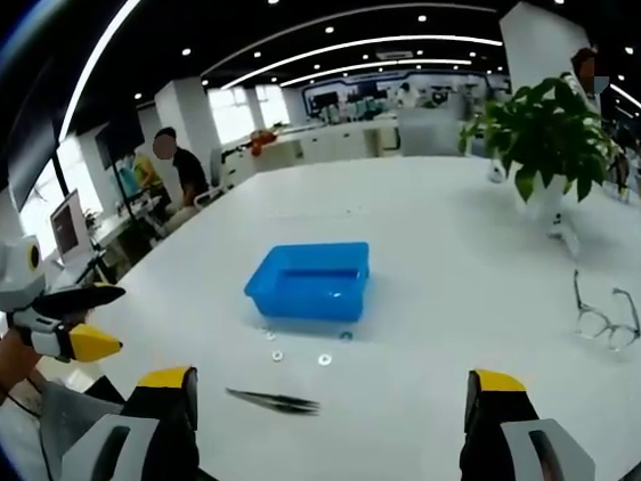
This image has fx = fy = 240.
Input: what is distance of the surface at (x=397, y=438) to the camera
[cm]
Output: 16.3 centimetres
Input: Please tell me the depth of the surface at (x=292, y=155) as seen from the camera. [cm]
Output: 364.9 centimetres
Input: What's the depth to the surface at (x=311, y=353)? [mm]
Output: 277 millimetres
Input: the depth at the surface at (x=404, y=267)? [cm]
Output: 37.8 centimetres
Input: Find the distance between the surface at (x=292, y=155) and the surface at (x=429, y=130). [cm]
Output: 261.0 centimetres
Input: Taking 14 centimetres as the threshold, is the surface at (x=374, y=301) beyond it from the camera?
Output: Yes
